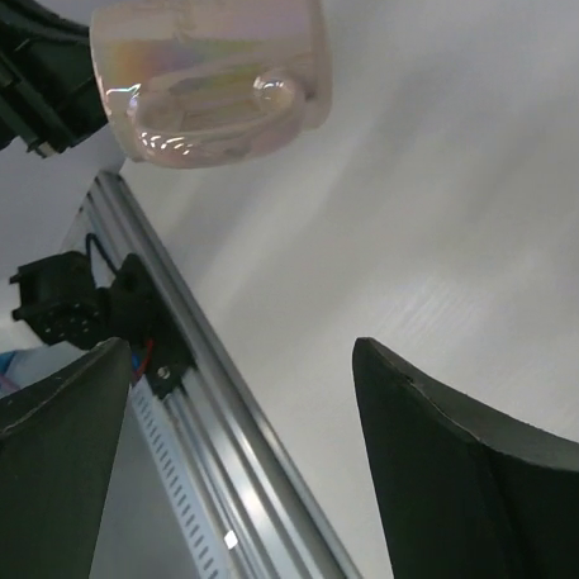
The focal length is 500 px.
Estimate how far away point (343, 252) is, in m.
0.404
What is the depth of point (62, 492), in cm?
9.4
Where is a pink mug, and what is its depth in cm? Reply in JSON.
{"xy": [216, 71], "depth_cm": 23.9}
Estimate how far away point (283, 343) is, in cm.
43.6
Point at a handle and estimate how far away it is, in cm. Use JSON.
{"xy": [241, 141], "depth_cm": 24.9}
